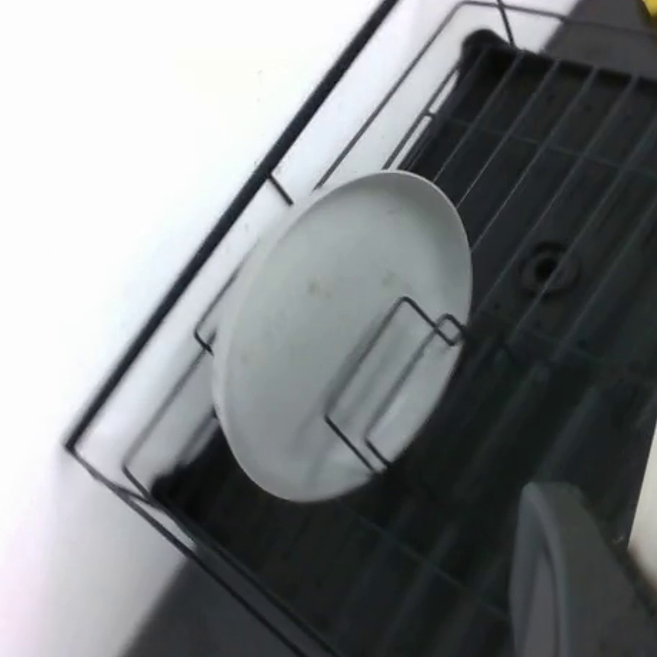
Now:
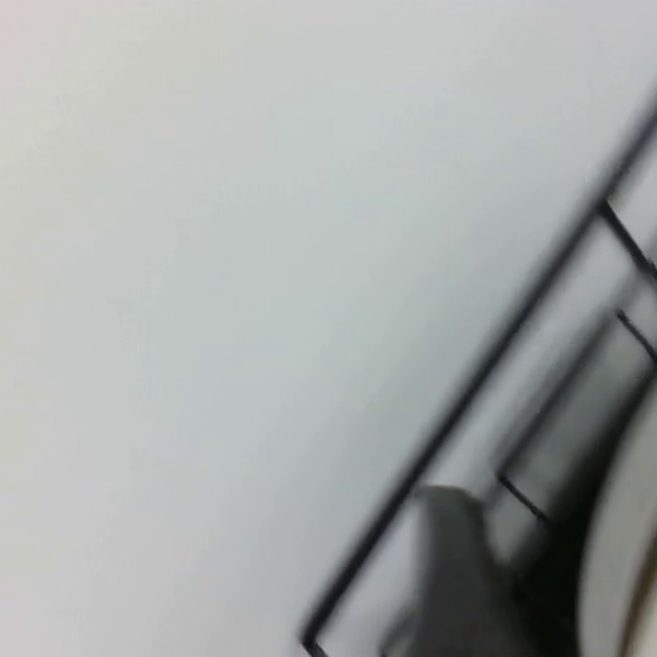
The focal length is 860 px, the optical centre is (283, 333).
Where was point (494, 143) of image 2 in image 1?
[190, 130]
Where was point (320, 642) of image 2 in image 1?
[80, 447]
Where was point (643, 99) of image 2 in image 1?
[287, 111]
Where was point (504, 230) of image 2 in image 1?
[200, 185]
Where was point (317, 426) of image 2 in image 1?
[79, 298]
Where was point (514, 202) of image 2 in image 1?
[206, 167]
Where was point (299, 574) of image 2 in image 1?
[67, 399]
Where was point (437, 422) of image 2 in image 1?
[160, 306]
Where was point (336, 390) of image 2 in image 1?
[92, 276]
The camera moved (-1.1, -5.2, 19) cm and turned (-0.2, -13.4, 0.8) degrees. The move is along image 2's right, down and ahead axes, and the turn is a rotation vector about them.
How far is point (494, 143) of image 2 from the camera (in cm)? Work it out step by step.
Same point in image 1: (190, 130)
Lens distortion: small
Corrected for the turn = (190, 130) rotated by (0.2, 13.4, -0.8) degrees = (389, 126)
Disparity in x = 389 - 494 = -105 px
Pixels from centre = 389 - 283 = 106 px
Depth = (focal length * move right - pixels from centre * move ahead) / disparity = (860 * (-1.1) - 106 * 19) / (-105) = (-946 - 2014) / (-105) = -2960 / (-105) = 28.2 cm
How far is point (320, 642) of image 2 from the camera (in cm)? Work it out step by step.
Same point in image 1: (80, 447)
Lens distortion: small
Corrected for the turn = (80, 447) rotated by (0.2, 13.4, -0.8) degrees = (286, 442)
Disparity in y = 442 - 642 = -200 px
Pixels from centre = 442 - 333 = 109 px
Depth = (focal length * move down - pixels from centre * move ahead) / disparity = (860 * (-5.2) - 109 * 19) / (-200) = (-4472 - 2071) / (-200) = -6543 / (-200) = 32.7 cm
